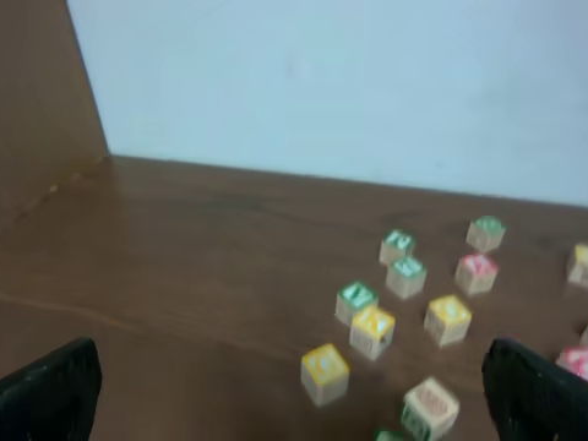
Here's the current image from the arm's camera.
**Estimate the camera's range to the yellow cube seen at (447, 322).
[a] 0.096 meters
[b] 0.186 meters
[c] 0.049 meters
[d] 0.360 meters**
d

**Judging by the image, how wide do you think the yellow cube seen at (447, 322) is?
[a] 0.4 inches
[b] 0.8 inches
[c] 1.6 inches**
c

